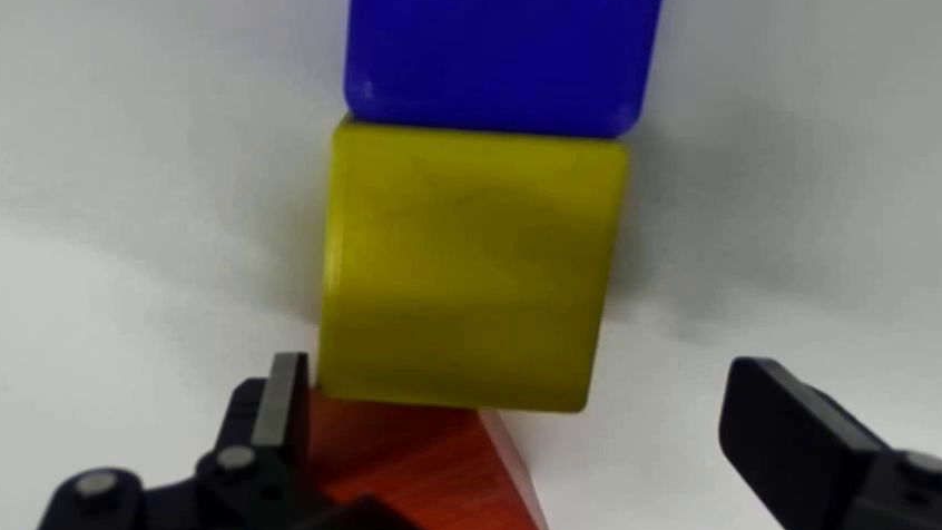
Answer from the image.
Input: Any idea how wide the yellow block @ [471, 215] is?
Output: about 0.048 meters
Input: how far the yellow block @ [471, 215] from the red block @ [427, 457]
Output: about 0.050 meters
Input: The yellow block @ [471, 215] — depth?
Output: about 0.129 meters
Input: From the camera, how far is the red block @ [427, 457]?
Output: about 0.148 meters
